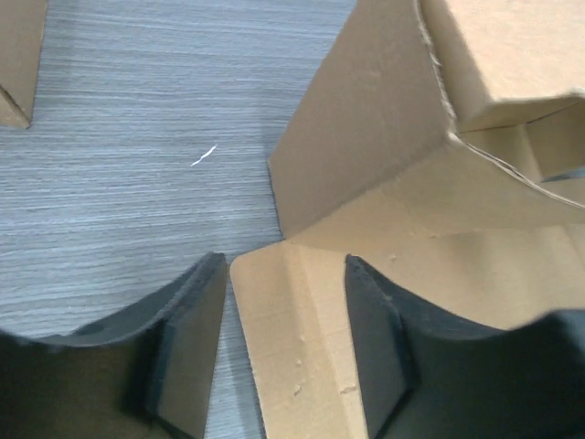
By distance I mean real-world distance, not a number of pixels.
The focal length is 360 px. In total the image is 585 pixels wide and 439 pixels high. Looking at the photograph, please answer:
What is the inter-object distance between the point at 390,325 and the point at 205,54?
27.7 cm

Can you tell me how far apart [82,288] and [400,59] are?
219mm

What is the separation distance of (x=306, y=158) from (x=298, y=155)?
1.3 centimetres

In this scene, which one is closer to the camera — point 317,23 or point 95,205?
point 95,205

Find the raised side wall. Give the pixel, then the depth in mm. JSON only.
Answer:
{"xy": [384, 137], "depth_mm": 130}

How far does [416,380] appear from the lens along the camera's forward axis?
0.225 feet

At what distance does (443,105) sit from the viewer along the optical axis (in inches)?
4.00

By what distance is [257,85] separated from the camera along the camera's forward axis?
293 millimetres

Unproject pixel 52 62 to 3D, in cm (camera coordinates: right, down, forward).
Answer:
(-17.5, -11.5, 25.8)

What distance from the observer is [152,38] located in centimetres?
28.3

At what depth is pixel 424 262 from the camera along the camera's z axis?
0.28m

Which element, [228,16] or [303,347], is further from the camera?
[228,16]

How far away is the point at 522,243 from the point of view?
0.30 meters

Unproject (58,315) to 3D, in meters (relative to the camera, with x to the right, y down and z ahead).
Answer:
(-0.142, 0.057, 0.215)

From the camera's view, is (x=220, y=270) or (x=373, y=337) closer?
(x=373, y=337)

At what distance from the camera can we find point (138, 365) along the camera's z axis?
2.51 inches

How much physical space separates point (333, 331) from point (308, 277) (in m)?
0.04

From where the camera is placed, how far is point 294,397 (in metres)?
0.23
